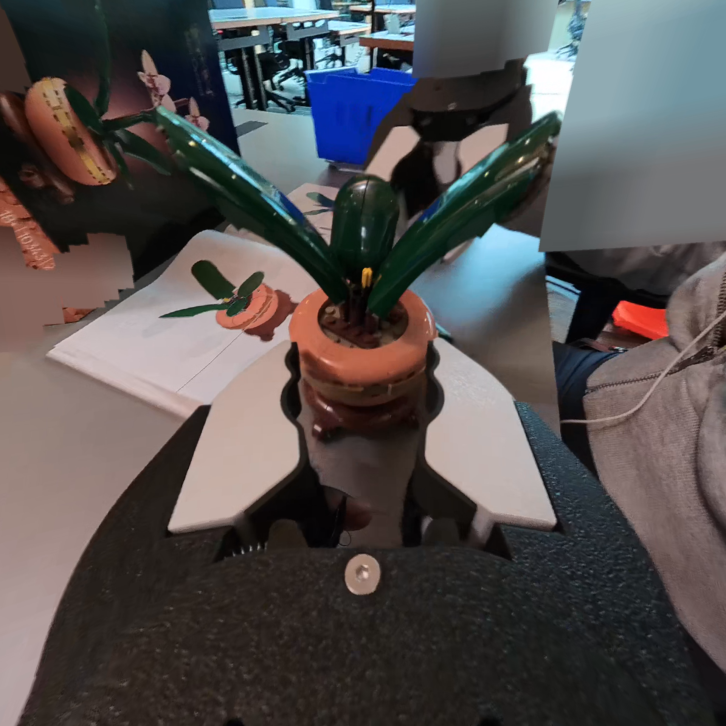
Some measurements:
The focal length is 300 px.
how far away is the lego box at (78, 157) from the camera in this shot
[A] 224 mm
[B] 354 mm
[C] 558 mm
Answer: A
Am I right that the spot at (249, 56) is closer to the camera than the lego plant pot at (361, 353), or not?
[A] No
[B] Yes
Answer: A
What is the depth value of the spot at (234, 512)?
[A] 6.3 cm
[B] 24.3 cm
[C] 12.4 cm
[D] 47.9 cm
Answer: A
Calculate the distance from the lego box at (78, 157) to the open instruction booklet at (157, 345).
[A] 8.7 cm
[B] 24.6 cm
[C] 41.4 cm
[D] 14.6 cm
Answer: D
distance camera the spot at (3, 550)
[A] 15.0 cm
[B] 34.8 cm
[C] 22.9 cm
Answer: A
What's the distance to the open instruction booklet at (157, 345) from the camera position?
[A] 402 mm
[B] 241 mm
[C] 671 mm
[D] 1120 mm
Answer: B
